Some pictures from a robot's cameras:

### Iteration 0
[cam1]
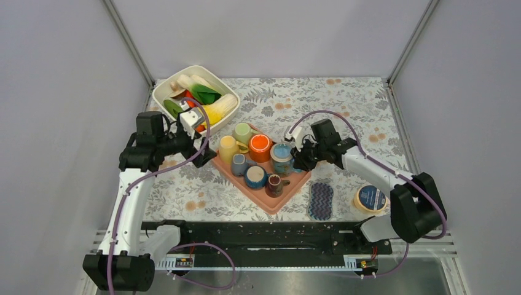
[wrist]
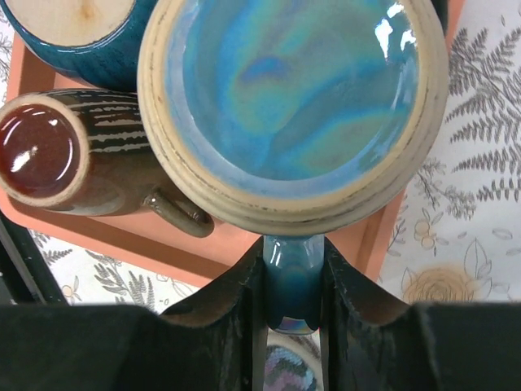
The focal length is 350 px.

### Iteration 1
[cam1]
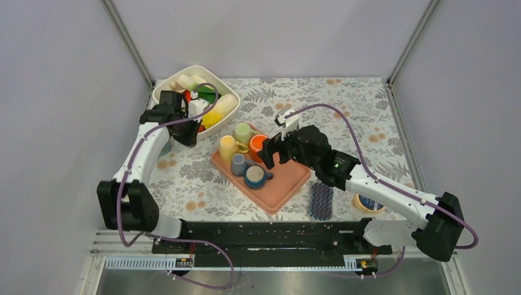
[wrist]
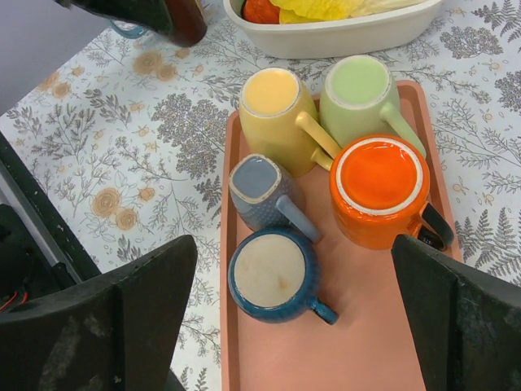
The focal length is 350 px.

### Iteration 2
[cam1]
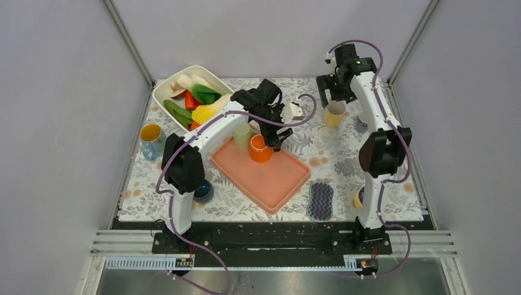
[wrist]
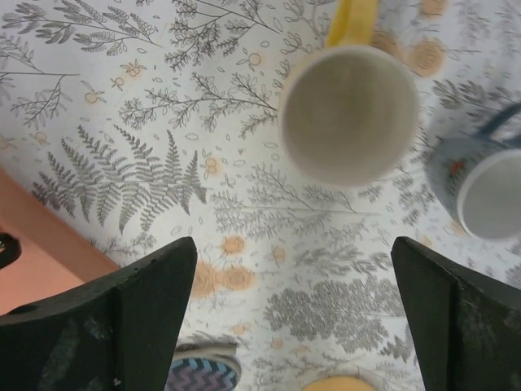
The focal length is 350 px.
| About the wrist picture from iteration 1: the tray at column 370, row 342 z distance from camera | 0.317 meters. |
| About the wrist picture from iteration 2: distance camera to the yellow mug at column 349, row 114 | 0.288 meters. |
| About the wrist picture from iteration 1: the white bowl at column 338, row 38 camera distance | 0.401 meters. |
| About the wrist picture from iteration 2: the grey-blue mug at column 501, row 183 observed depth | 0.264 meters. |
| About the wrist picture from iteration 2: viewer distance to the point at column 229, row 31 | 0.272 meters. |
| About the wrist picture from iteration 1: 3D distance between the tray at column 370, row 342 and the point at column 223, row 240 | 0.175 meters. |
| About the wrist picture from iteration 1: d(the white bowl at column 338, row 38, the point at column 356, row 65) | 0.118 meters. |
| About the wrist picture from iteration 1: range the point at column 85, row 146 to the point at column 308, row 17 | 0.345 meters. |
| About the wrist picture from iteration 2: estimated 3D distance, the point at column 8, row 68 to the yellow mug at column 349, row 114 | 0.269 meters. |
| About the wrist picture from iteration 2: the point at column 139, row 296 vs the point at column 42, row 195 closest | The point at column 139, row 296. |
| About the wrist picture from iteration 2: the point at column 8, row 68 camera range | 0.290 meters. |
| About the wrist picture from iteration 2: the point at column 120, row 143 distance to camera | 0.309 meters. |
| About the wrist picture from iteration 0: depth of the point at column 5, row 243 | 0.271 meters. |
